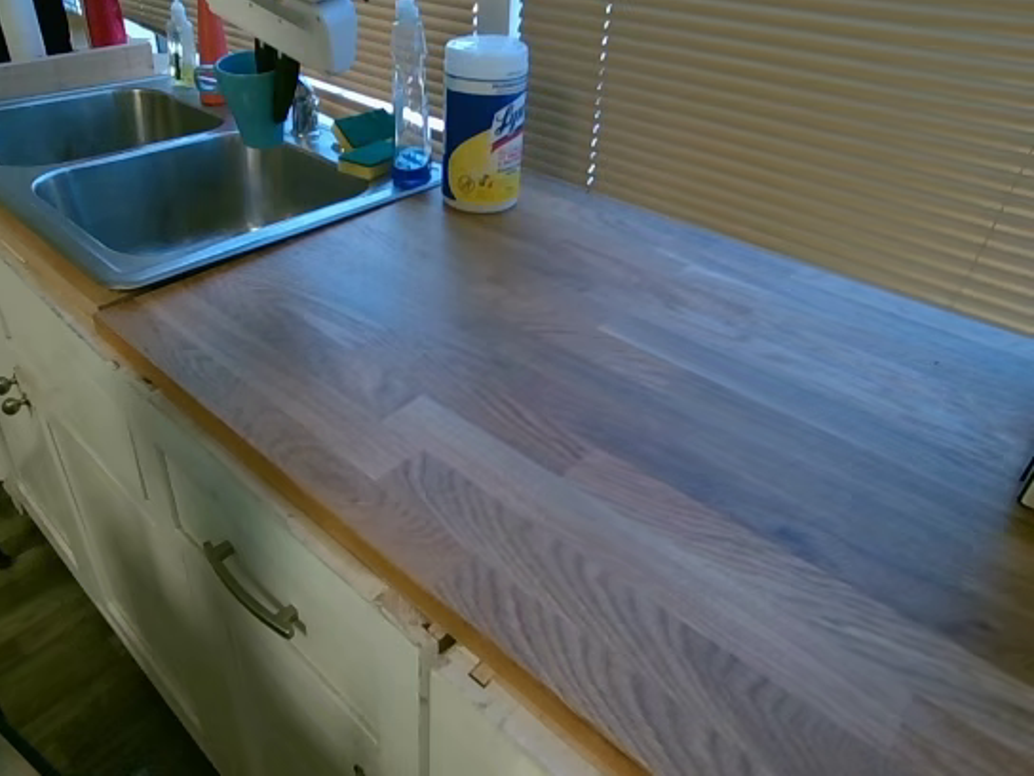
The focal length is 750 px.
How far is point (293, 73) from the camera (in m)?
0.84
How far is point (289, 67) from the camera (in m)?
0.83
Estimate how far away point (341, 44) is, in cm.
75.8
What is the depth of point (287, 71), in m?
0.83
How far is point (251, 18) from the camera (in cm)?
80.9
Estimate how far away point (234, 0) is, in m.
0.81
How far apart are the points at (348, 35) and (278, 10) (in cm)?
8.5
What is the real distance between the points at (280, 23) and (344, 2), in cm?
8.1
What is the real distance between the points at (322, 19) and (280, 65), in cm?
11.2
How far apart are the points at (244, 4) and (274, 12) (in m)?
0.05
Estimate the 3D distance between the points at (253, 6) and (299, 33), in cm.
6.9
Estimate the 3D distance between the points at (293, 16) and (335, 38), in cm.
6.0
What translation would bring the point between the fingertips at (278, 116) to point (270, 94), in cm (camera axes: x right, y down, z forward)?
-0.3, -1.8, -2.9
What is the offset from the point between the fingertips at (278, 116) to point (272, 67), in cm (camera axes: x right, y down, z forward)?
0.4, -4.0, -5.5
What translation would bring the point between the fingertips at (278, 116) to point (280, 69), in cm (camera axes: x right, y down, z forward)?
1.4, -3.6, -6.1
